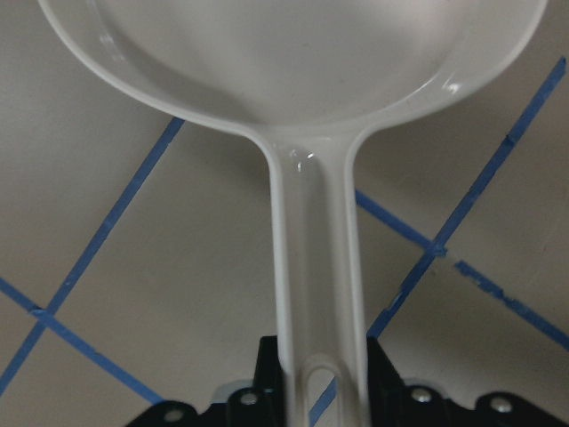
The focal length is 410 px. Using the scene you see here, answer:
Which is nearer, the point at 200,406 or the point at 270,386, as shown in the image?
the point at 270,386

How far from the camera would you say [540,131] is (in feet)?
1.10

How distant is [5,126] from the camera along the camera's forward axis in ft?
1.17

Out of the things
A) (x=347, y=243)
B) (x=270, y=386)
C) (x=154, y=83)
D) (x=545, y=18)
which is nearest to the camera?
(x=270, y=386)

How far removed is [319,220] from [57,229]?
11.55 inches

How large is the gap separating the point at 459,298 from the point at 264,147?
25.9 centimetres

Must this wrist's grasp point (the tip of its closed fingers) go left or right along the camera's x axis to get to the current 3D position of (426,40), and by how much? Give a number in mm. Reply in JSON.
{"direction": "right", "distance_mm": 56}

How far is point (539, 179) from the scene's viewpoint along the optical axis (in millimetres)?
336

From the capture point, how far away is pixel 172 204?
0.35 m

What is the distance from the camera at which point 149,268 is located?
0.35m

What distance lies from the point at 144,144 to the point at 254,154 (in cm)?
9.4

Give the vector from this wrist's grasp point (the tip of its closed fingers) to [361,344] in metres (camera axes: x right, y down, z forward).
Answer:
(0.012, -0.014, -0.023)

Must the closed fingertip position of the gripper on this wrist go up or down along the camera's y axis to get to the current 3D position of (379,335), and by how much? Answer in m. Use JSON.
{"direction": "down", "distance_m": 0.043}

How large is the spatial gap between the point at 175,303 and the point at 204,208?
8.5 centimetres

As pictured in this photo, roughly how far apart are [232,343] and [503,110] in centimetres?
29.7

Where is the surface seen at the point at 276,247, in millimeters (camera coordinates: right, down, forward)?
(-4, 12, 147)

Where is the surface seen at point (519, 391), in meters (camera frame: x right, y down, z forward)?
(0.193, 0.147, 0.341)

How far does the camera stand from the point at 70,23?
16.4 cm

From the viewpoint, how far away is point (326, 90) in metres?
0.21

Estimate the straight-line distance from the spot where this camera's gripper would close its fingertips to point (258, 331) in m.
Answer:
0.20

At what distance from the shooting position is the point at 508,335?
34.0 cm

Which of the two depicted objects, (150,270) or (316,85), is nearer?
(316,85)

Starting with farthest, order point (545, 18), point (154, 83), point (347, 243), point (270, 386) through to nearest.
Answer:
point (545, 18), point (154, 83), point (347, 243), point (270, 386)

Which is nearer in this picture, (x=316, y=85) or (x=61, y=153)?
(x=316, y=85)

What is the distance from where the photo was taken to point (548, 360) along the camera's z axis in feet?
1.11

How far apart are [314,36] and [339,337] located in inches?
5.83

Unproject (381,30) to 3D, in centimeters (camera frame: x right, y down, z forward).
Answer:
(4.8, -9.3, 20.7)
